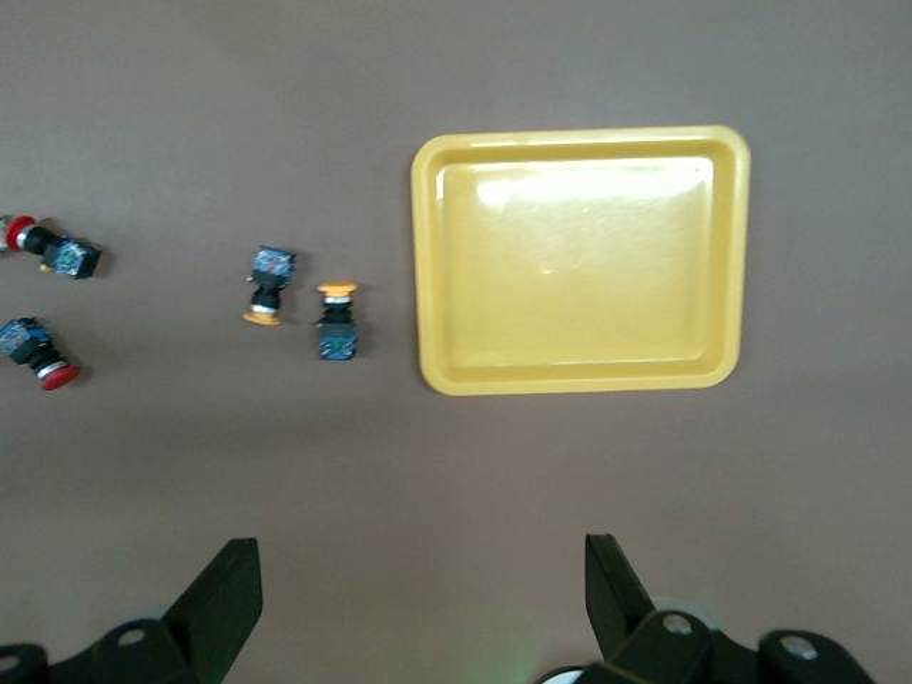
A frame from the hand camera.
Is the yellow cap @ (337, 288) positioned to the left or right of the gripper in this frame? left
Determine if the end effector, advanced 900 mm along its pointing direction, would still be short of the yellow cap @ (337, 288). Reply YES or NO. NO
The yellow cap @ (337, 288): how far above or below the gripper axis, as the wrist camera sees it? up by 70 mm
